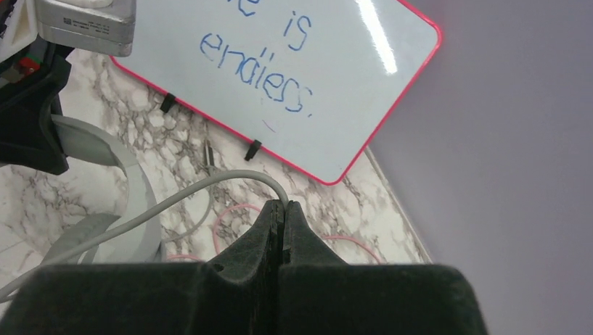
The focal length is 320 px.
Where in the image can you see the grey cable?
(168,199)

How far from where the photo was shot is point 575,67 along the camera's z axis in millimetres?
358

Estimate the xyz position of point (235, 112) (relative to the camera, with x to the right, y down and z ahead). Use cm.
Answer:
(-9.7, -8.9, 50.3)

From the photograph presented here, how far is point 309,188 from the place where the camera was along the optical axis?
572mm

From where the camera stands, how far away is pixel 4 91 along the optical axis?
0.178 metres

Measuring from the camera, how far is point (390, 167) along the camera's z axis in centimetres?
64.3

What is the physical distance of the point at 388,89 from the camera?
48.7 cm

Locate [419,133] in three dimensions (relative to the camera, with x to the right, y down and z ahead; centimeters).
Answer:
(21.9, -6.0, 55.6)

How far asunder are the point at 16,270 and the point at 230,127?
32.6cm

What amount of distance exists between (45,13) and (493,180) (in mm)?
550

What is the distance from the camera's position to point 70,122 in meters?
0.228

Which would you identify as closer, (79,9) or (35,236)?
(79,9)

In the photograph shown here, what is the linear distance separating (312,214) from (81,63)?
0.439 meters

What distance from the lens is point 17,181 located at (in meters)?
0.399

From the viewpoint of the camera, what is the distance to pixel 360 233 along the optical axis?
585mm

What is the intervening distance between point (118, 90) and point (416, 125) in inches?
19.55

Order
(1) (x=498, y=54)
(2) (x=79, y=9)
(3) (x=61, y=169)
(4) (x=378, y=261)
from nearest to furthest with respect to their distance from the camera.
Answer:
1. (2) (x=79, y=9)
2. (3) (x=61, y=169)
3. (1) (x=498, y=54)
4. (4) (x=378, y=261)

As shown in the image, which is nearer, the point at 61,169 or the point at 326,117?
the point at 61,169
